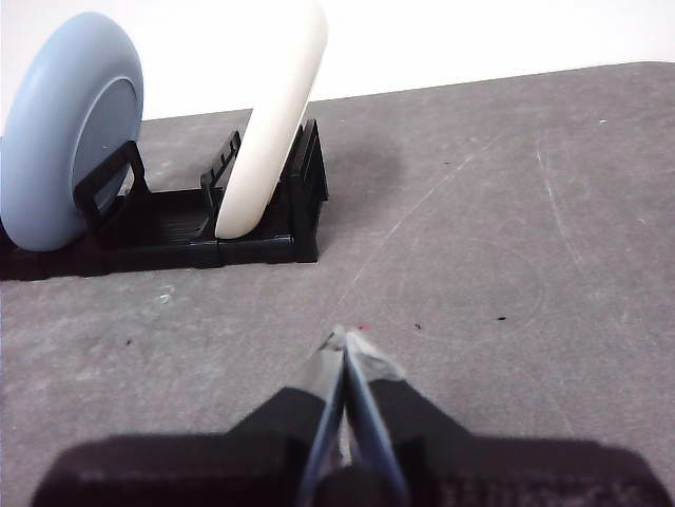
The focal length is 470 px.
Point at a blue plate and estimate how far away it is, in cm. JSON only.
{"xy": [78, 100], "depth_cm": 32.1}
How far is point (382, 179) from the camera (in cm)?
48.9
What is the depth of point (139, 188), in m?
0.471
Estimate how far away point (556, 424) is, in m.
0.237
